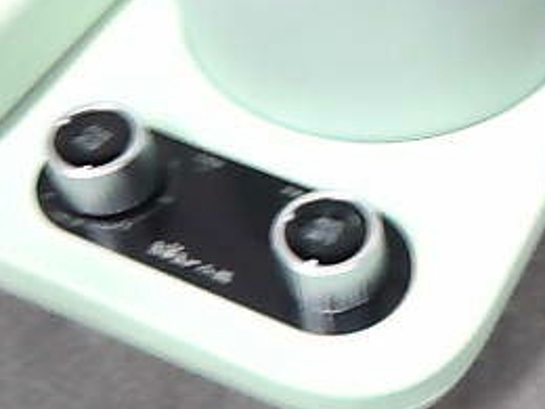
estimated depth of point (367, 286) = 0.283m
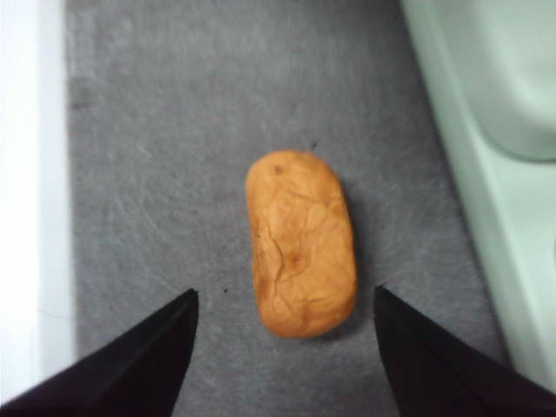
estimated depth of the potato at (301, 246) = 0.174m
